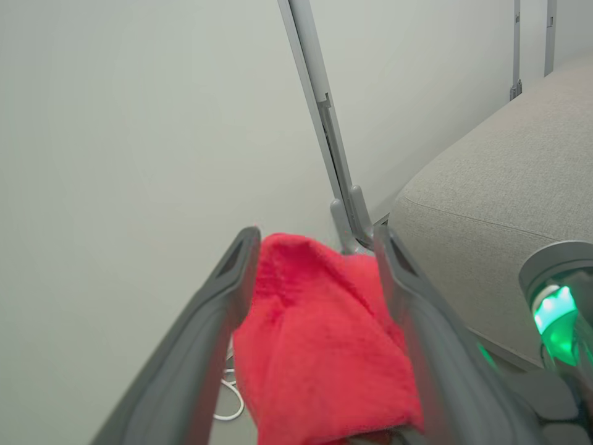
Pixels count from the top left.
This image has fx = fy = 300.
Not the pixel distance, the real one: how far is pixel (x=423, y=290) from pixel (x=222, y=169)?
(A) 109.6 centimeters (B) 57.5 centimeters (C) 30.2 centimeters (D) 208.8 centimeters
B
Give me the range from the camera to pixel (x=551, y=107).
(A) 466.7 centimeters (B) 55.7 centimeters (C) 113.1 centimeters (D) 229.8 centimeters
B
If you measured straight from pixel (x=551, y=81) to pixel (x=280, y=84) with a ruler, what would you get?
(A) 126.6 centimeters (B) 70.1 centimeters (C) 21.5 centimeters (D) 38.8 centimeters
B
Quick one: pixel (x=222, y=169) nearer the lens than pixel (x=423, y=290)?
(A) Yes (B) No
B
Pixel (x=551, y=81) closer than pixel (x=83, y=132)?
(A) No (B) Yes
A
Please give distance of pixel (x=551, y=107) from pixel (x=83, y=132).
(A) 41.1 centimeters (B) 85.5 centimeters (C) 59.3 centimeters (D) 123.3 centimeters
B
